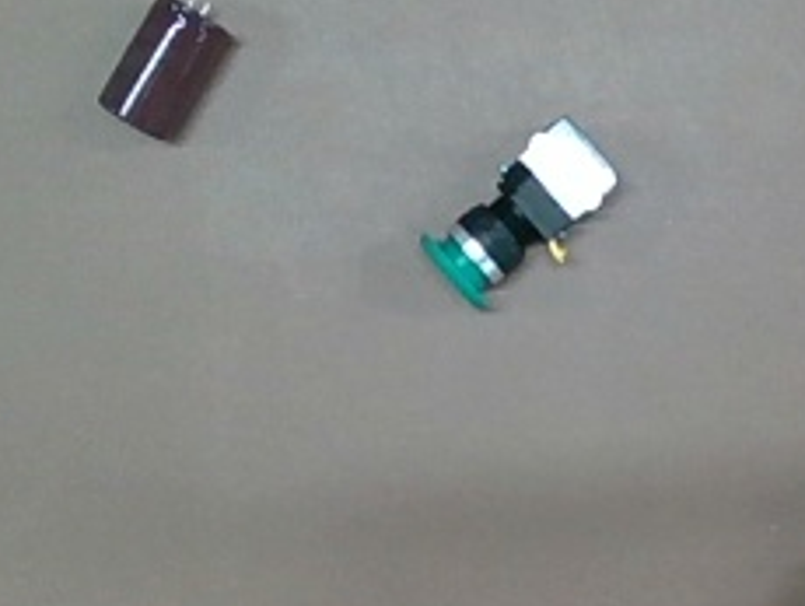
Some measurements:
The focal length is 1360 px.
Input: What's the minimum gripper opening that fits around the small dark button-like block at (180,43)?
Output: approximately 3.2 cm
